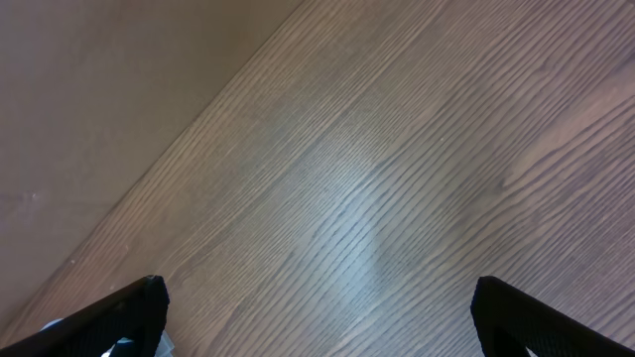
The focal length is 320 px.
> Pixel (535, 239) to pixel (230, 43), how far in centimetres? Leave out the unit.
46
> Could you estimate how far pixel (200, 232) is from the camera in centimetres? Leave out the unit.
47
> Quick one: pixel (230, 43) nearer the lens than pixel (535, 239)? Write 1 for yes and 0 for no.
0
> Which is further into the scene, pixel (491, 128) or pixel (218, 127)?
pixel (218, 127)
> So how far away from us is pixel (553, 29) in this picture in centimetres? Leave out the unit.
39
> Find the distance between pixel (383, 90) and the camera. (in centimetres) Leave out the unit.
44
